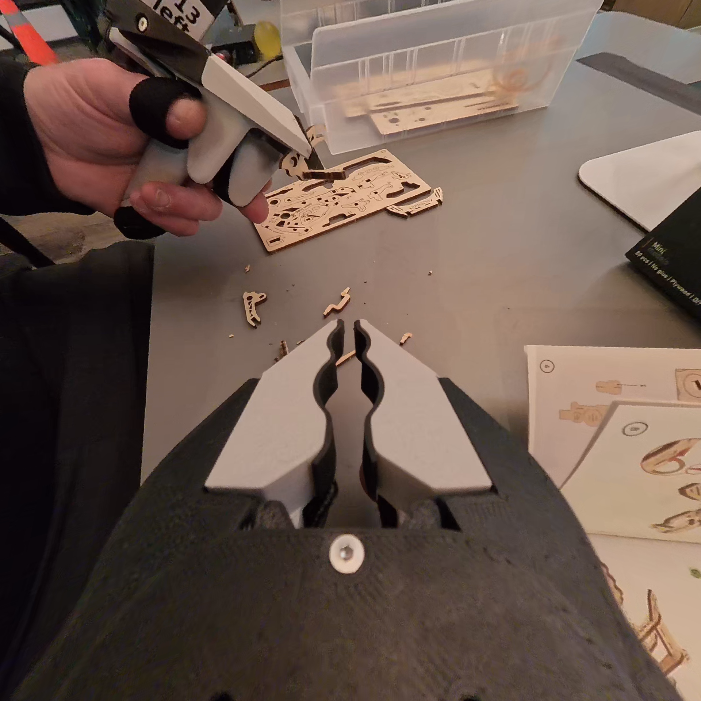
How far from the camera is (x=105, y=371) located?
0.692 ft

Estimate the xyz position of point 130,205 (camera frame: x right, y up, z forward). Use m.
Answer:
(-0.157, 0.104, 0.210)

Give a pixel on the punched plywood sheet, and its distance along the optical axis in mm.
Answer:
(341, 205), 281 mm

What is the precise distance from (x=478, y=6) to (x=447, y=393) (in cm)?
35.6

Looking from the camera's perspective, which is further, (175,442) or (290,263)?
(290,263)

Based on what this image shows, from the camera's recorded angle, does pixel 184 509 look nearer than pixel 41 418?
Yes

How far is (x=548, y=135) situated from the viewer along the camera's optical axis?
31.7cm

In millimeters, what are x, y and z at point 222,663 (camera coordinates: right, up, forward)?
(-17, -41, 38)

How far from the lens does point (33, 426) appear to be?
0.18 m

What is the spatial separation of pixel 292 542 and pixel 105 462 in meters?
0.19

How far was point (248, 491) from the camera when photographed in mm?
63

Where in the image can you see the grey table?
(474, 265)

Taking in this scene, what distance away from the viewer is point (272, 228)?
272 mm

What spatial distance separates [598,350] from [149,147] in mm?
289

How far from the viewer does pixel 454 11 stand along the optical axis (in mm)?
250

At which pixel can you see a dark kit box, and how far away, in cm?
(667, 261), 19.1 cm

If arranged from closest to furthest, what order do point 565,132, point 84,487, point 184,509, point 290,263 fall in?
point 184,509 → point 84,487 → point 290,263 → point 565,132

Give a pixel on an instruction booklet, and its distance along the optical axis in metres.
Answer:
(625, 436), 0.094 metres

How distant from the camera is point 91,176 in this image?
19.9 cm

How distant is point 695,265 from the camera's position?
17.9 cm

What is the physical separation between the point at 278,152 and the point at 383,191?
130 millimetres
